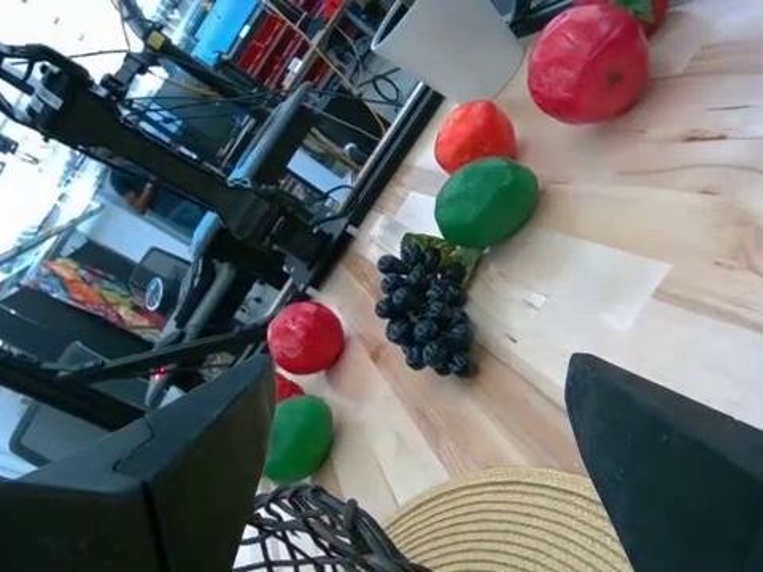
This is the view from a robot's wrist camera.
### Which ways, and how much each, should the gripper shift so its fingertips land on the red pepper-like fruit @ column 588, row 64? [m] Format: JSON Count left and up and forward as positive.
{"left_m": -0.132, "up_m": 0.077, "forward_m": 0.281}

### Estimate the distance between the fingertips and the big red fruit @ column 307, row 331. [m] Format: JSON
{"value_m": 0.445}

